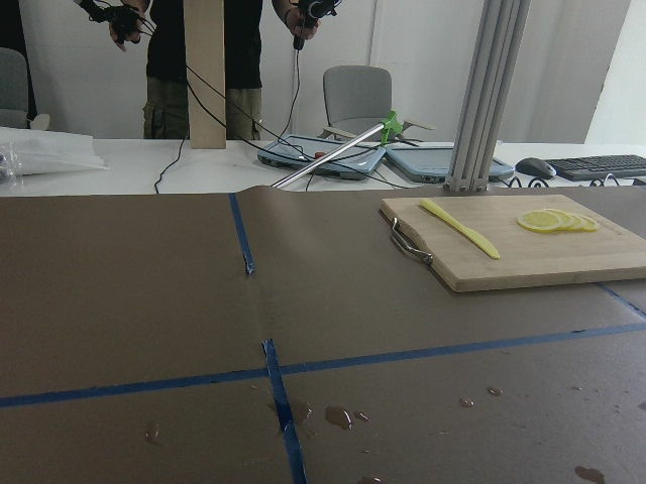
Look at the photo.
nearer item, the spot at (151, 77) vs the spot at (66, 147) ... spot at (66, 147)
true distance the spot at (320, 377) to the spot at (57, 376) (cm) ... 20
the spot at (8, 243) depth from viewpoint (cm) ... 53
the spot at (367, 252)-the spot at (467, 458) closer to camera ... spot at (467, 458)
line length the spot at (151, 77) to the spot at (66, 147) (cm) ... 60
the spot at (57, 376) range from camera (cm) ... 36
